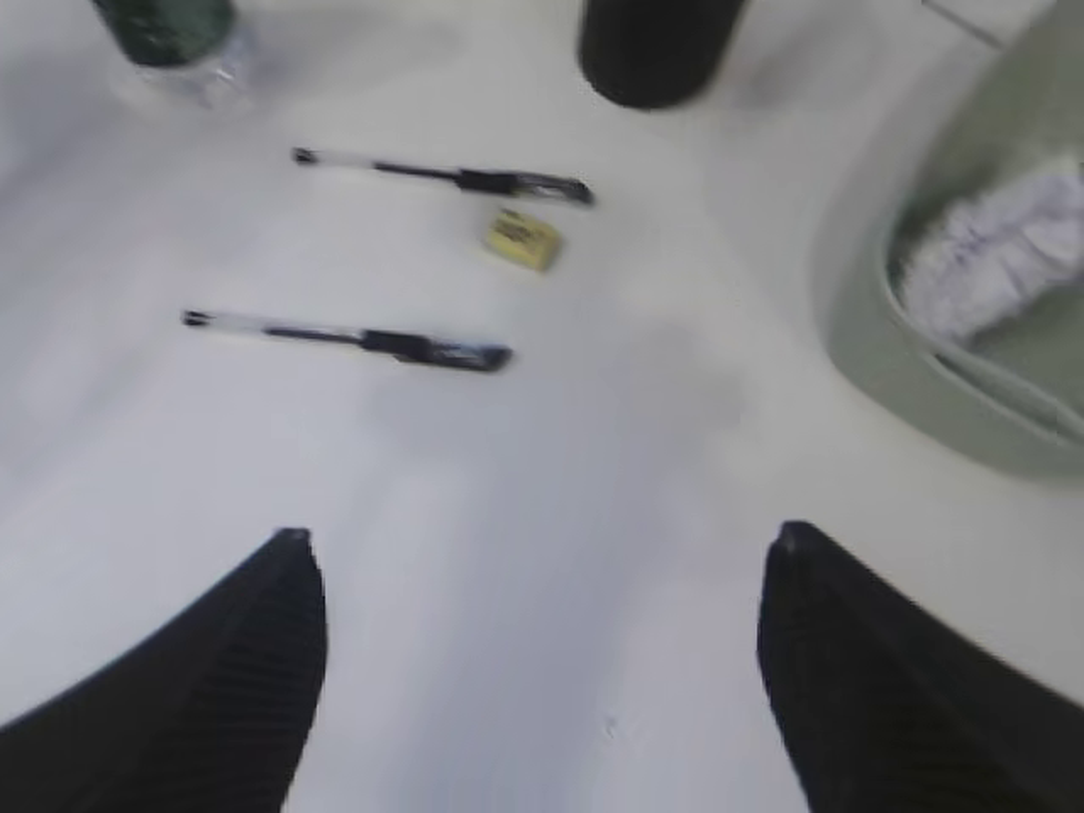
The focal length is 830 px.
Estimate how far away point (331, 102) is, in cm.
44.0
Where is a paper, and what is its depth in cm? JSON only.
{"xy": [1001, 256], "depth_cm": 36.4}
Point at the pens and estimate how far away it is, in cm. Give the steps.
Position in the image: (346, 336)
Edge pixels: (181, 319), (509, 361)
Size in the image = √((509 - 181)² + (361 - 319)²) = 331 px
True size ≈ 15.5 cm
Distance from the camera = focal length · true size / size in the image = 830 · 15.5 / 331 = 38.9 cm
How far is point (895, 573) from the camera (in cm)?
36.4
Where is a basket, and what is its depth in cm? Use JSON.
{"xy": [949, 365], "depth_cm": 30.8}
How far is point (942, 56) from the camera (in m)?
0.460
